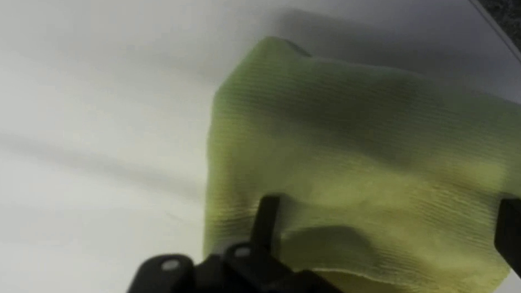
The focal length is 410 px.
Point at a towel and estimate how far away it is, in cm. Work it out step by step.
Location: (393, 153)
Opposite edges: (209, 136), (495, 219)
Span in the image = sqrt((495 - 209)^2 + (219 - 136)^2) = 298 px
Real span ≈ 11.1 cm
Depth = focal length * real span / span in the image = 410 * 11.1 / 298 = 15.3 cm
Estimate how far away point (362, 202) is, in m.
0.15
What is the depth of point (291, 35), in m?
0.17
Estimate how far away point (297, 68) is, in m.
0.14
